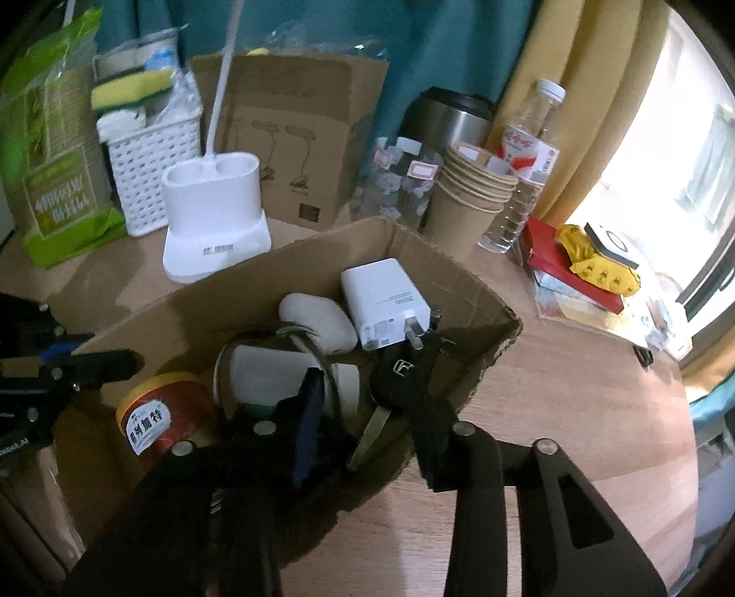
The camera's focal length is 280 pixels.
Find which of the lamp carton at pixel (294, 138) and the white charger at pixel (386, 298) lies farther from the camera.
the lamp carton
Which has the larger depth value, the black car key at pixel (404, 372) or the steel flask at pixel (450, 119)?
the steel flask
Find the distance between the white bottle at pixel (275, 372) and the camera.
0.134m
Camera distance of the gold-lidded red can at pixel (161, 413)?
0.091m
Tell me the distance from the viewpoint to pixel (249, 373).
0.131m
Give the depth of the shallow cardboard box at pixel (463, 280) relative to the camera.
0.182m
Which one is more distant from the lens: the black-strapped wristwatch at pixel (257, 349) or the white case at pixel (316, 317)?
the white case
